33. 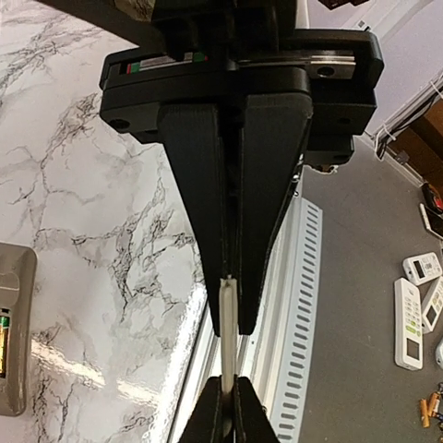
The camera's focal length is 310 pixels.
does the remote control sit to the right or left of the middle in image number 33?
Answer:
right
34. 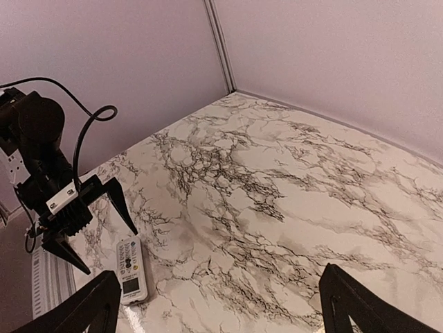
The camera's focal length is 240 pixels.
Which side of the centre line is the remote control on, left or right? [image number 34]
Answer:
left
